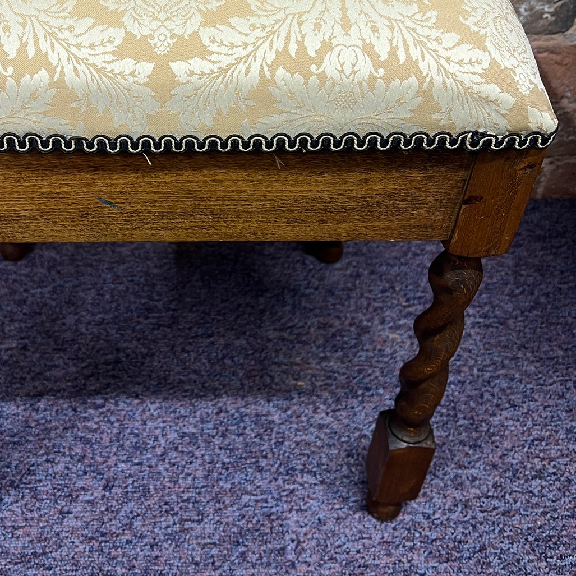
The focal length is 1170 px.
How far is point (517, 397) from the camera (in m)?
0.932
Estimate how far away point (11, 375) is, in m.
0.952
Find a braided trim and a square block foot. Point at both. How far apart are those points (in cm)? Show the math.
Braided trim: at (169, 141), depth ≈ 63.0 cm
Square block foot: at (395, 468), depth ≈ 80.2 cm
Offset across the image ≈ 26.7 cm
Depth offset = 80.2 - 63.0 = 17.2 cm
Total distance = √(offset across the image² + depth offset²) = √(26.7² + 17.2²) = 31.8 cm
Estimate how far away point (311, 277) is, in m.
1.049
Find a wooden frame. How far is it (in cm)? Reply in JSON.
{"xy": [172, 213], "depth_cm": 67.4}
